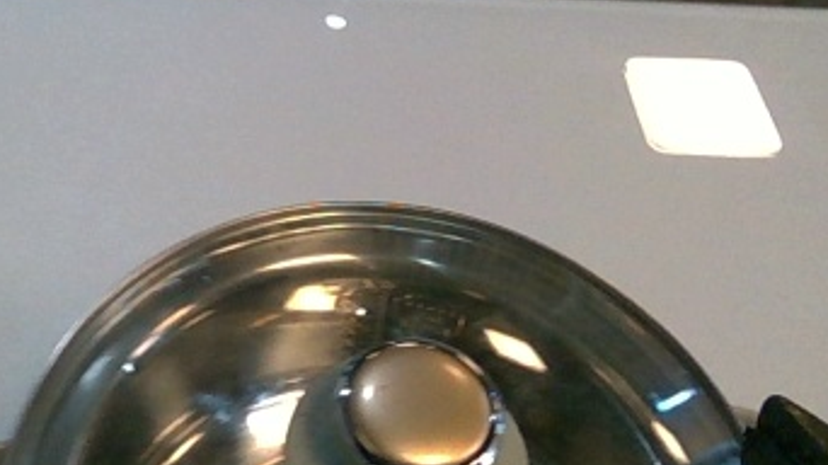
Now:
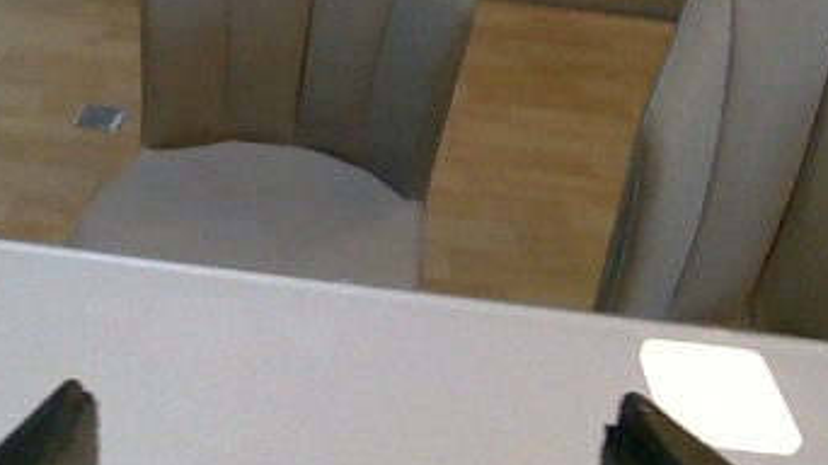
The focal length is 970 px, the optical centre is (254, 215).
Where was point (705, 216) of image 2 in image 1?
out of view
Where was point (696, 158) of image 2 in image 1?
out of view
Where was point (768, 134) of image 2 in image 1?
out of view
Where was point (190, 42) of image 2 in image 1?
out of view
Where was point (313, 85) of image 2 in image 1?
out of view
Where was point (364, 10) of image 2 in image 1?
out of view
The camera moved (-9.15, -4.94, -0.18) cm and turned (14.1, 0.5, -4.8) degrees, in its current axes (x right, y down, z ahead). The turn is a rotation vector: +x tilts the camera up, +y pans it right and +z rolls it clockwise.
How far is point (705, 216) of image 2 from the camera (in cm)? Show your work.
In image 1: out of view, so can't triangulate
Depth by eye ≈ 111.7 cm
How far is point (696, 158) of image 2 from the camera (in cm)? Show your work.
In image 1: out of view, so can't triangulate
Depth by eye ≈ 106.7 cm
